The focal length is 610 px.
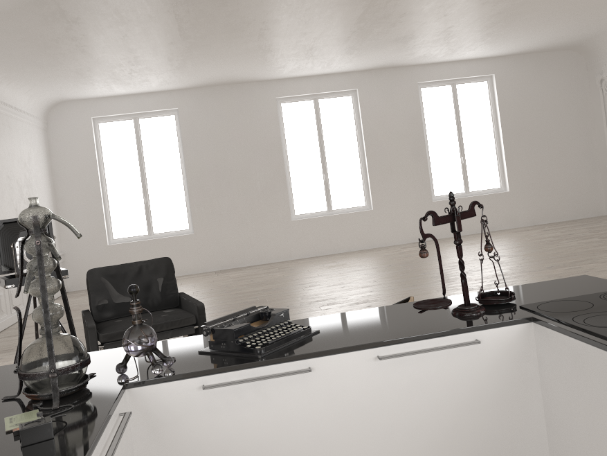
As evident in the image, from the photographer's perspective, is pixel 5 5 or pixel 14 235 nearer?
pixel 14 235

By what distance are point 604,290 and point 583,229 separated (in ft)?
33.3

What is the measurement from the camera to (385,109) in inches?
517

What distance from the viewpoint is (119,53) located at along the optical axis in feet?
29.6

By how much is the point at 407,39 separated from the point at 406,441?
933 cm

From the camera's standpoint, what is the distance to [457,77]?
13298 millimetres

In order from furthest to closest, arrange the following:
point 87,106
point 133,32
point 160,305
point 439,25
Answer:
point 87,106, point 439,25, point 133,32, point 160,305

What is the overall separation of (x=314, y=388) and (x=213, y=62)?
9.09 meters

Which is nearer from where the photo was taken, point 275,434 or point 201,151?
point 275,434

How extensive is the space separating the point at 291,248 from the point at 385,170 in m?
2.63

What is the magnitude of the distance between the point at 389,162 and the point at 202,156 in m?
4.00

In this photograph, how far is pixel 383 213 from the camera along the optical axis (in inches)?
521

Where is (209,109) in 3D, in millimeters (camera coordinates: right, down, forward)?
(-1963, -2461, 12637)

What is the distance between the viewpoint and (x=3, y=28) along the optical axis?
723 cm

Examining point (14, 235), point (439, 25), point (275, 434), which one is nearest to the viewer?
point (275, 434)

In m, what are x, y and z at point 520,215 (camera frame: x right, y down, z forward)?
(4.83, -0.27, 13.63)

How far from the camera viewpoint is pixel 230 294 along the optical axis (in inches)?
370

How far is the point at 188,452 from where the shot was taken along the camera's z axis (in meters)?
2.12

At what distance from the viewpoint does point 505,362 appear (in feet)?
7.38

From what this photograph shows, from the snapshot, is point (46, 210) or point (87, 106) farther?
point (87, 106)

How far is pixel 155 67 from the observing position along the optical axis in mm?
10256

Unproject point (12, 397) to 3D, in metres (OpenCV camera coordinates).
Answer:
(-0.96, 0.56, 2.06)

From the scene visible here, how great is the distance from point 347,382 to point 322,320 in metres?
0.49
